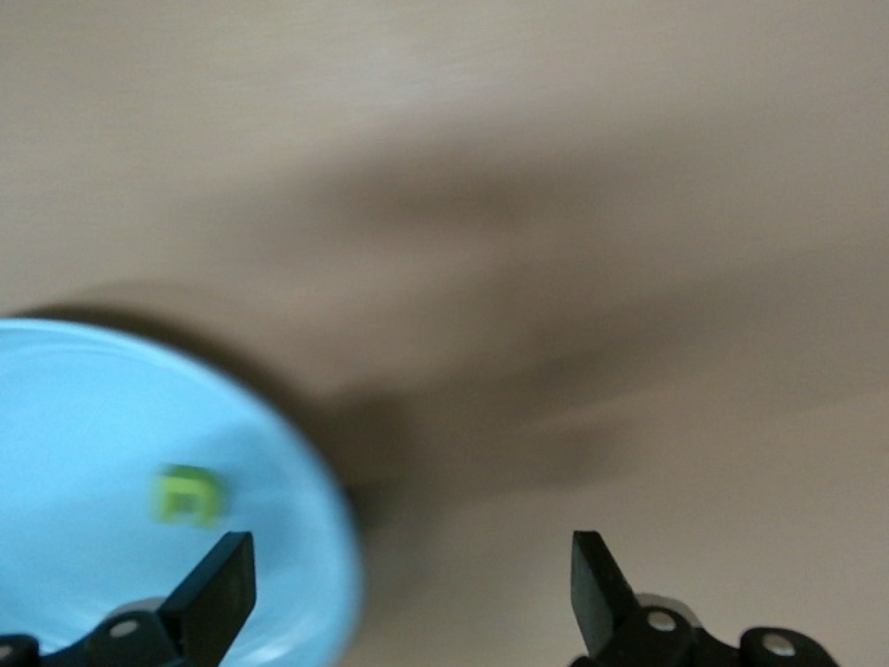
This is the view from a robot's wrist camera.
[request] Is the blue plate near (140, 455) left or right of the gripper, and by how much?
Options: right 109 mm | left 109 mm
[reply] left 109 mm
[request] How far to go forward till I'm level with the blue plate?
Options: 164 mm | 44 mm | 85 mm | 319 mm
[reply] 44 mm
